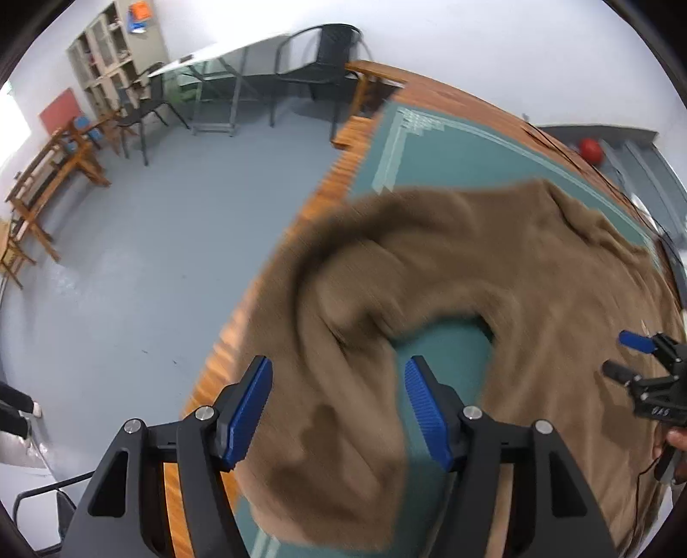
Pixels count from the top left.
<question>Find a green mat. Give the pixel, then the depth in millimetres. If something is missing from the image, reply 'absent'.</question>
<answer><451, 158>, 324 mm</answer>
